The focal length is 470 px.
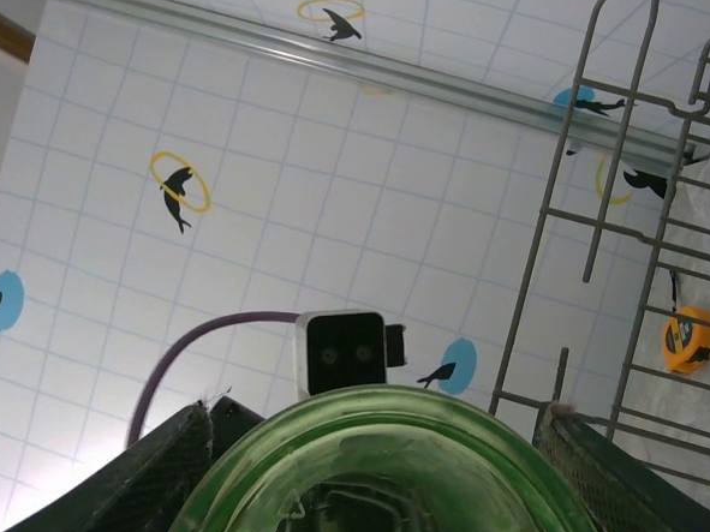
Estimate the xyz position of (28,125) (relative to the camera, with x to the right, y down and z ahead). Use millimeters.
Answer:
(-496, -213, 710)

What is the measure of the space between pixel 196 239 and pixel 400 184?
1.023 feet

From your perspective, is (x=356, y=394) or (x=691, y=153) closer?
(x=356, y=394)

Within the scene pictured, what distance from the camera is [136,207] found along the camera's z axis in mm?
704

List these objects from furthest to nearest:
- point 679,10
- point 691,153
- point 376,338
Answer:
point 691,153 → point 679,10 → point 376,338

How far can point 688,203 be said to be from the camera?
557mm

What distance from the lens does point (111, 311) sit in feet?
2.336

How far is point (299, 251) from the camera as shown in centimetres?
69.0

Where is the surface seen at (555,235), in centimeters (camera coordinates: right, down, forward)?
(28.6, -4.3, 66.4)

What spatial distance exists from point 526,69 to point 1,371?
2.849 ft

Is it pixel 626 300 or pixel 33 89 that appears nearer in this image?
pixel 626 300

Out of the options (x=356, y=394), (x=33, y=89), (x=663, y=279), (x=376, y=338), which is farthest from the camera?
(x=33, y=89)

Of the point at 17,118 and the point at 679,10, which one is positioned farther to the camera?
the point at 17,118

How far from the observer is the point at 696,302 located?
0.493 meters

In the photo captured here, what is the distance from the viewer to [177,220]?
700 millimetres

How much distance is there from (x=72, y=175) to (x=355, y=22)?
1.567ft

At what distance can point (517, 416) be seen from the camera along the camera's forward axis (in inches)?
26.55

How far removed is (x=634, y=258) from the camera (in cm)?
65.7

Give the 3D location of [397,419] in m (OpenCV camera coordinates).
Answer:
(0.007, 0.027, 0.082)

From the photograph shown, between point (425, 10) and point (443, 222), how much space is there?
0.925 feet

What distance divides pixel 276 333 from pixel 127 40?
0.491 m

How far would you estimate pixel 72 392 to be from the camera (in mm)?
721

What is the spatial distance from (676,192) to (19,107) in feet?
3.091
